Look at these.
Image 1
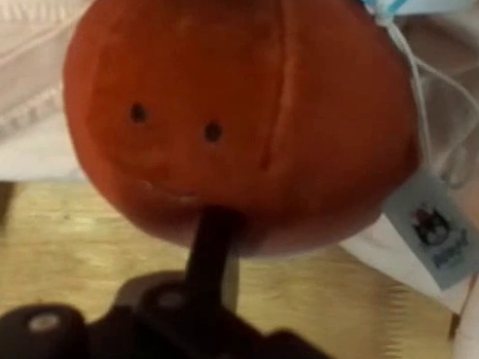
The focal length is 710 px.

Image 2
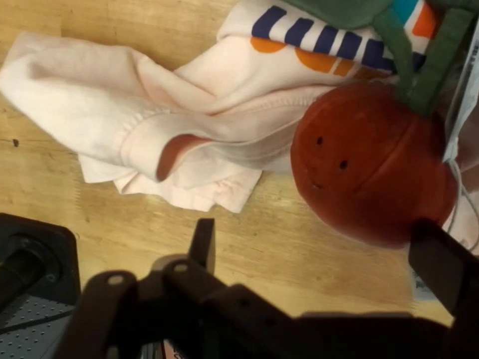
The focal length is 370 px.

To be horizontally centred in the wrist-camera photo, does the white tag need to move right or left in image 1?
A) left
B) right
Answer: A
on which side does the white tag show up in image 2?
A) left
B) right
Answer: B
